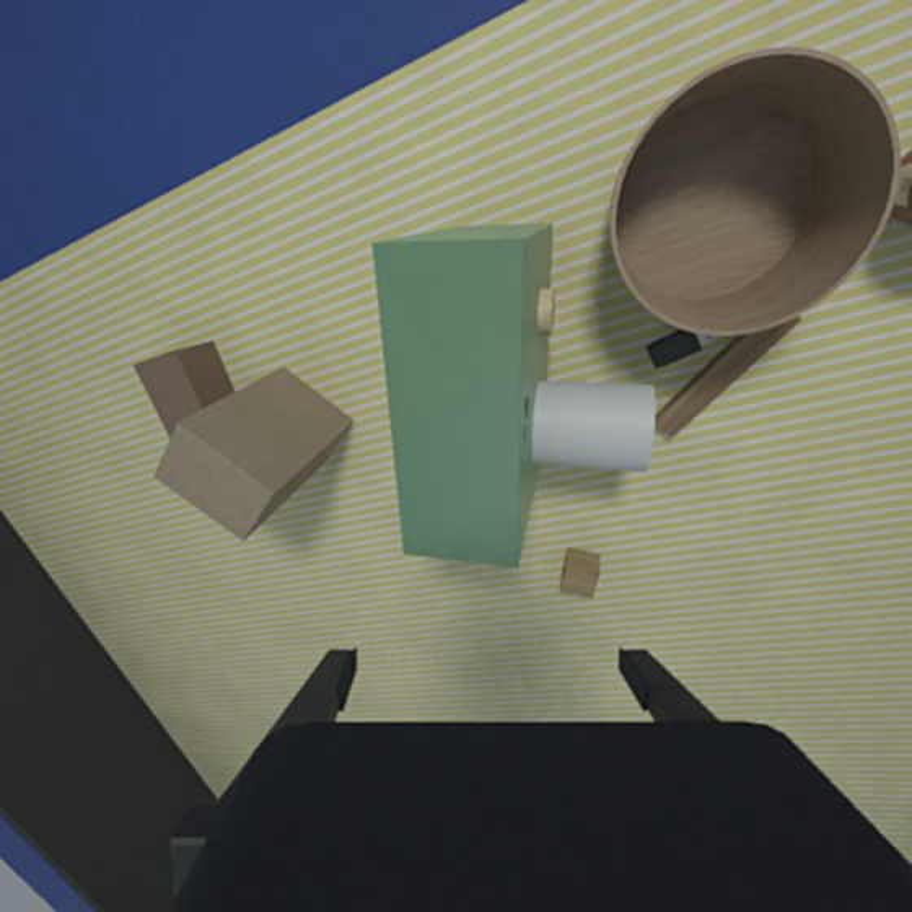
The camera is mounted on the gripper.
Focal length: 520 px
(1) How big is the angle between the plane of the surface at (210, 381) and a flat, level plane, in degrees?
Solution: approx. 90 degrees
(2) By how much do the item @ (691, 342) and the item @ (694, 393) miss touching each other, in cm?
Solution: approx. 0.9 centimeters
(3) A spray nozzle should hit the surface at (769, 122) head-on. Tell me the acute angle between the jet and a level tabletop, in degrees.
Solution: approx. 90 degrees
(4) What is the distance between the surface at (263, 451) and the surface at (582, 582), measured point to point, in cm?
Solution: approx. 26.3 centimeters
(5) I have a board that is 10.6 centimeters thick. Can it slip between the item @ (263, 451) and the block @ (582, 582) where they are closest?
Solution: yes
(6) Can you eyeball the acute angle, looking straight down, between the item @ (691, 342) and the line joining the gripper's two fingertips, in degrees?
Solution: approx. 30 degrees
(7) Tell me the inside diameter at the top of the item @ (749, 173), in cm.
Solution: approx. 11.0 centimeters
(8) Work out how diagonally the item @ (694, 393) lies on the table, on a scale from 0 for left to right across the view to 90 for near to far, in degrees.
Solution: approx. 55 degrees
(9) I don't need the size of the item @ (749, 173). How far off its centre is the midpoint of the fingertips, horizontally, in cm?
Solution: approx. 12.4 centimeters
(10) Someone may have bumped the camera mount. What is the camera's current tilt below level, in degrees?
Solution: approx. 61 degrees
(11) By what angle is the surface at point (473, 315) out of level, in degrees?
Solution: approx. 0 degrees
